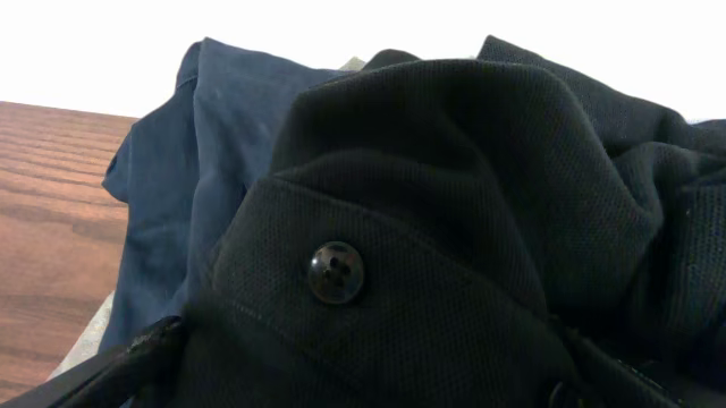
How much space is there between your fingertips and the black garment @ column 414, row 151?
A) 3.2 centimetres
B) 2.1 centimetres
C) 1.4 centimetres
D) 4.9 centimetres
D
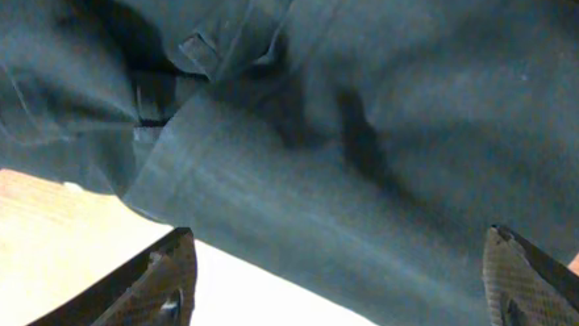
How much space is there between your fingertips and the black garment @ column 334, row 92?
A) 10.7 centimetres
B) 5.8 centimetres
A
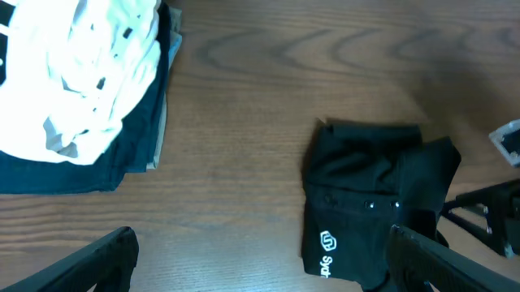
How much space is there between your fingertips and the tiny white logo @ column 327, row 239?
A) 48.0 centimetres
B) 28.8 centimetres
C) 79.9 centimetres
B
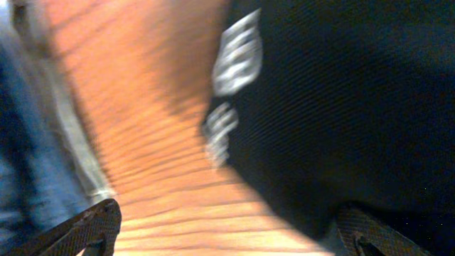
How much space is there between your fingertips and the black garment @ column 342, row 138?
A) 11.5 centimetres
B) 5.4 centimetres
B
